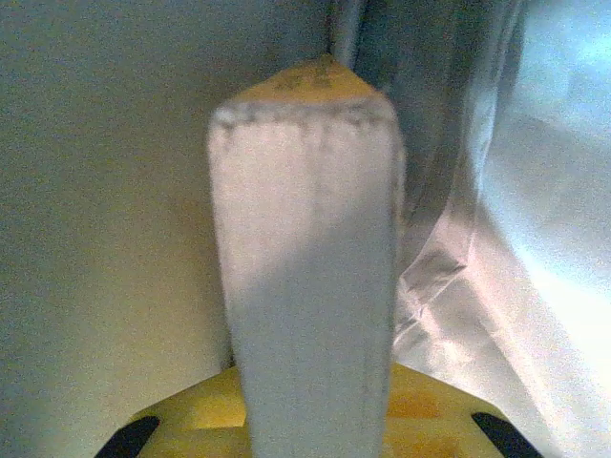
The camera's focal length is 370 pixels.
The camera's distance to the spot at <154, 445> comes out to 55 millimetres.
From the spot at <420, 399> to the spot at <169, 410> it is 45 millimetres.
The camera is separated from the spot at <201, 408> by 67 millimetres.
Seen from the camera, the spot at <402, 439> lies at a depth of 58 millimetres.
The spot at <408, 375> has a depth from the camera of 76 millimetres.
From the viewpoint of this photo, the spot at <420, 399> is 69 millimetres away.
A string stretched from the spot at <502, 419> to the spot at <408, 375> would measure 19 millimetres.
